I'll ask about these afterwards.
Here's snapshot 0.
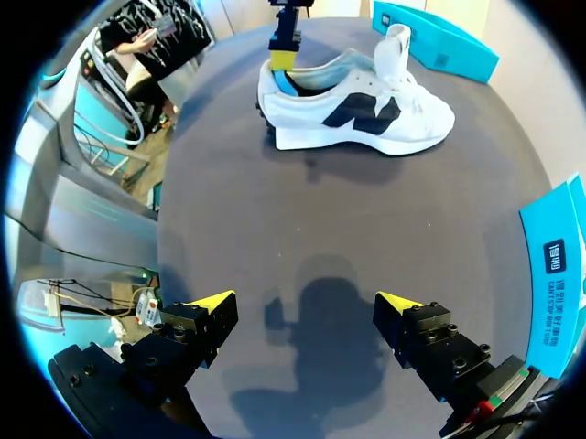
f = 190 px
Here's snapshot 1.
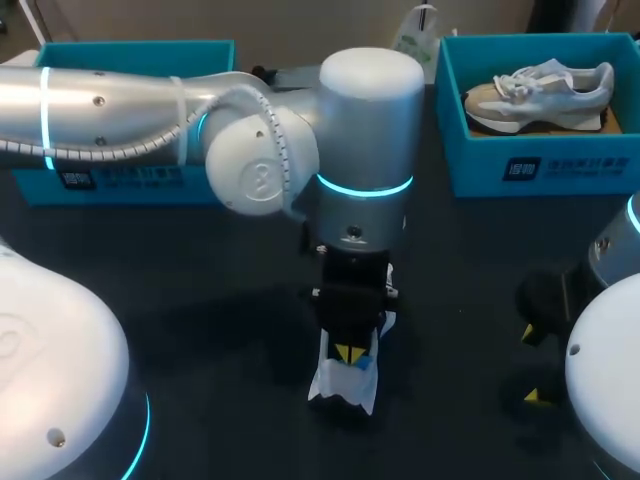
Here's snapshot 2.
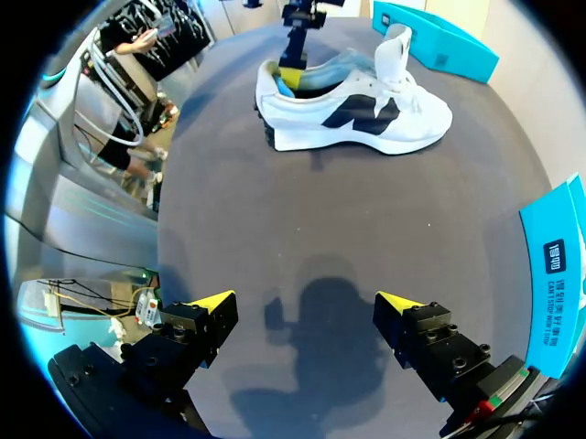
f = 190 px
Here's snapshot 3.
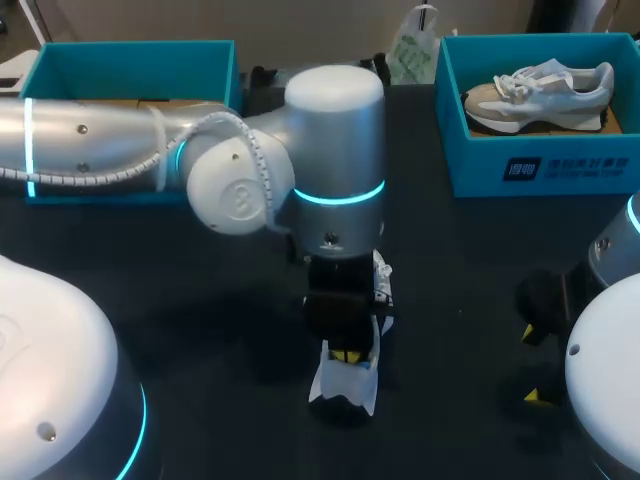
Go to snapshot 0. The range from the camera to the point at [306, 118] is 206 mm.
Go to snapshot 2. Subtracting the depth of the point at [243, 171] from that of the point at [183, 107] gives 84 mm.
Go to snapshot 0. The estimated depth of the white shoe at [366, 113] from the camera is 191 mm.
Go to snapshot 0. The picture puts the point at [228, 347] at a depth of 201 mm.
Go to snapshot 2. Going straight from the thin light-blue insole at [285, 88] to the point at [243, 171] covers 132 mm.
